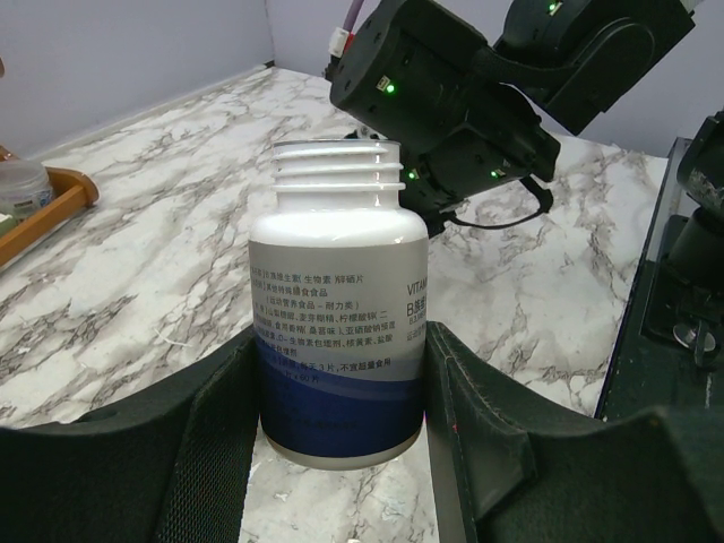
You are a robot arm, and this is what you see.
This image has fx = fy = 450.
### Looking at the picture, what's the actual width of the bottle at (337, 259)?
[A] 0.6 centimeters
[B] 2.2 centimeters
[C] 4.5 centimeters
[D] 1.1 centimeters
C

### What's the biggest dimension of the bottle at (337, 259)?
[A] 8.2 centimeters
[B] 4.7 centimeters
A

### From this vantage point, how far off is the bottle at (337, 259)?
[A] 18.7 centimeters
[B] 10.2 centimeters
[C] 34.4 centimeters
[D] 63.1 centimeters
B

